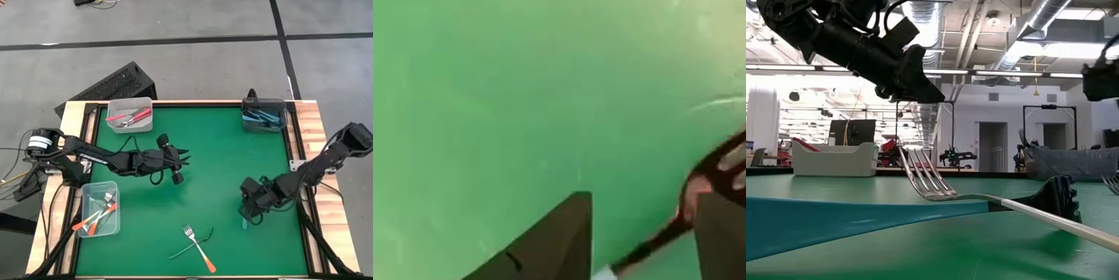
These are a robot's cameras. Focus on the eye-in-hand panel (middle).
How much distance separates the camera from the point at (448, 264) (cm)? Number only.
15.3
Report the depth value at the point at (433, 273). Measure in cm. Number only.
15.5
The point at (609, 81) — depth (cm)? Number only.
13.8
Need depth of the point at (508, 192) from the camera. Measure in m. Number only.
0.147
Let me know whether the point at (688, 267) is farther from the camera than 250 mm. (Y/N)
N.
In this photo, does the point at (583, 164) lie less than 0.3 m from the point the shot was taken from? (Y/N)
Y.
